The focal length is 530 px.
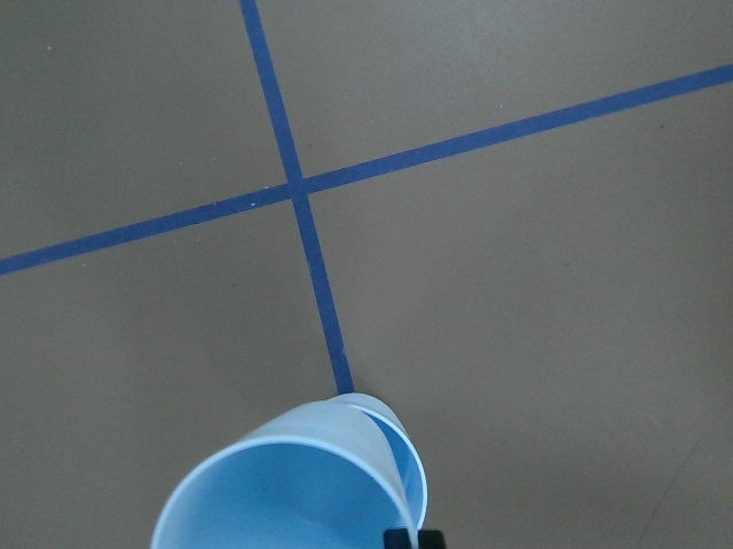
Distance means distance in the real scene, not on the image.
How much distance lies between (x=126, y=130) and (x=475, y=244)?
22.7cm

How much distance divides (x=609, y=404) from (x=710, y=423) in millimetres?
57

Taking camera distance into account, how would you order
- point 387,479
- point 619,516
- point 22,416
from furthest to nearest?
point 22,416 → point 619,516 → point 387,479

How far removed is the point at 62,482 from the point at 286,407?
14.8cm

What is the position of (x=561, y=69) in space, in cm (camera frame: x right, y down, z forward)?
(11.6, -12.1, 31.4)

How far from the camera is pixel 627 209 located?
1.011 ft

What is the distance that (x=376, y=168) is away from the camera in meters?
0.319

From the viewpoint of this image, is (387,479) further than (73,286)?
No

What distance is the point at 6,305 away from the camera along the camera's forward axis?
33.1 centimetres

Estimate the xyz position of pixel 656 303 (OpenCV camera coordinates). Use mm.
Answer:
(168, 18, 305)

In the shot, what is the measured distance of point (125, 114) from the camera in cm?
33.1

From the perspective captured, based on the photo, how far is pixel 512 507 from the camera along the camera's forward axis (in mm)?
306

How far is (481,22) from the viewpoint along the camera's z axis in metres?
0.318

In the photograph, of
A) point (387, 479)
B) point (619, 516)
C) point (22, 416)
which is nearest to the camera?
point (387, 479)

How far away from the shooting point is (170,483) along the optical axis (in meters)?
0.320

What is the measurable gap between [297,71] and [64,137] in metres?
0.153

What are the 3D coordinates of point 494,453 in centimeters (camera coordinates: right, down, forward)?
(7.4, 10.6, 30.8)

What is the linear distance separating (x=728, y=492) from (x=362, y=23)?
0.348 metres

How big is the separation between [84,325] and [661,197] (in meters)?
0.356

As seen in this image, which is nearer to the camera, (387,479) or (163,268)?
(387,479)

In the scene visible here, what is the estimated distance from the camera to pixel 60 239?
0.330 metres

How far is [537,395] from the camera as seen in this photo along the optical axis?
0.307m

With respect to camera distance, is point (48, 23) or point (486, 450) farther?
point (48, 23)
